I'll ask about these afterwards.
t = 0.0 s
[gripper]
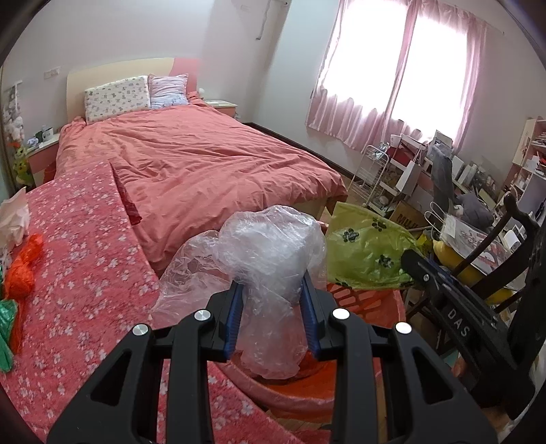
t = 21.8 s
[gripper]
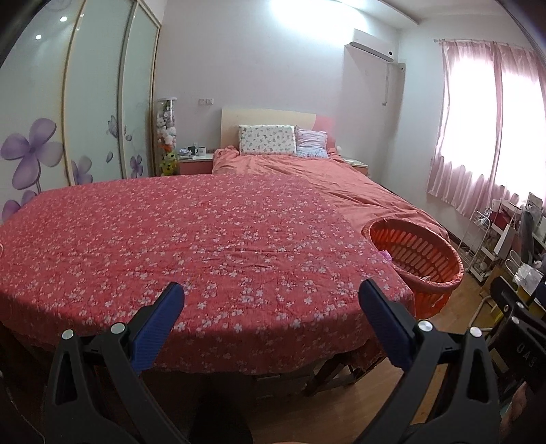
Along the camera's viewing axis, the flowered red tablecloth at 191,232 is 36.4 centimetres out.
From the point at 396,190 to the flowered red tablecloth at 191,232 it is 333.4 centimetres.
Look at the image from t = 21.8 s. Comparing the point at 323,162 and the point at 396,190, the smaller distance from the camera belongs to the point at 323,162.
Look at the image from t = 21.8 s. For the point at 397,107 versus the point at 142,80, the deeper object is the point at 397,107.
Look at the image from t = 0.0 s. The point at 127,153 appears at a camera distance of 86.5 centimetres.
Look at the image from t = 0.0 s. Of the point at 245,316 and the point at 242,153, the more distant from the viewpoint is the point at 242,153.
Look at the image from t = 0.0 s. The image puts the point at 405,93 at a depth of 149.7 centimetres.
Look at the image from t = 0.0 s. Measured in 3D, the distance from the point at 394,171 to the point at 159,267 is 194.8 centimetres.
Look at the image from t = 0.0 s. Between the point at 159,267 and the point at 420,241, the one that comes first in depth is the point at 159,267.
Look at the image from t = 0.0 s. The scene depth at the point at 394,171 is 168.3 centimetres.
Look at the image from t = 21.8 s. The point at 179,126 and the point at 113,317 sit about 260.6 centimetres from each other.
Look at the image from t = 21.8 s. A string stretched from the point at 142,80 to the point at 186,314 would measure 246.9 centimetres.
